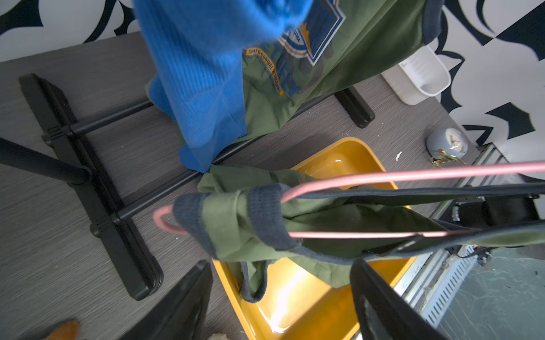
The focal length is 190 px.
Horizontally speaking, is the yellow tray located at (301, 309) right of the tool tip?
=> Yes
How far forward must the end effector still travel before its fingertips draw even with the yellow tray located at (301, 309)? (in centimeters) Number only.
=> 12.9
